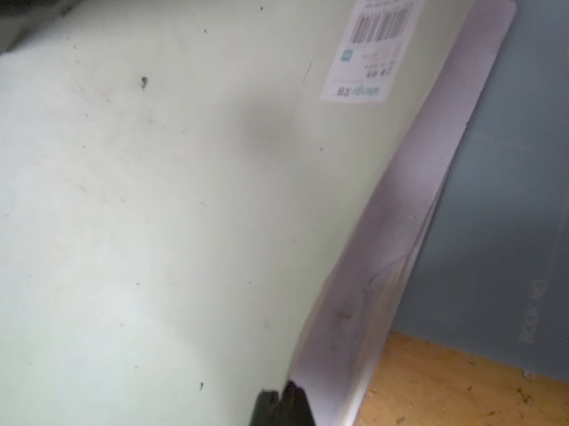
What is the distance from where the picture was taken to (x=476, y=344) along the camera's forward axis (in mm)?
142

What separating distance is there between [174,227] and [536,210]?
135 mm

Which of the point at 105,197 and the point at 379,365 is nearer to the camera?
the point at 105,197

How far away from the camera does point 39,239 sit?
129mm

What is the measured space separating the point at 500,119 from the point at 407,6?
0.178 ft

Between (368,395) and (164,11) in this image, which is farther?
(368,395)

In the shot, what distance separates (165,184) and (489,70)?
0.128 metres

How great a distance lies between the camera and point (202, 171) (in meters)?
0.120

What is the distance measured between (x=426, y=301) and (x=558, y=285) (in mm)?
48

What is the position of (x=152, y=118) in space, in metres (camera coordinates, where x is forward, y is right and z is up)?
(0.120, -0.046, 0.030)

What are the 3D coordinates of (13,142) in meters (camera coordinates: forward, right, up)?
(0.129, -0.103, 0.025)

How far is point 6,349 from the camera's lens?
0.136 m

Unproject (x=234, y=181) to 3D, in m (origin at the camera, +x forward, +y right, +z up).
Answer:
(0.120, -0.017, 0.010)

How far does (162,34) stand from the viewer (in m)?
0.120

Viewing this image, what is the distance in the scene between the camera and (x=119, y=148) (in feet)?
0.394

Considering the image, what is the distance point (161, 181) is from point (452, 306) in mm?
118

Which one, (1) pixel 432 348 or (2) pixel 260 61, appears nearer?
(2) pixel 260 61

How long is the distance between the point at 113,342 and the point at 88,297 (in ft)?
0.058

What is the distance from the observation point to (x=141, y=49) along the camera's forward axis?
0.393 ft

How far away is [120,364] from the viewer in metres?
0.123

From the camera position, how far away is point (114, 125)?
0.120 metres
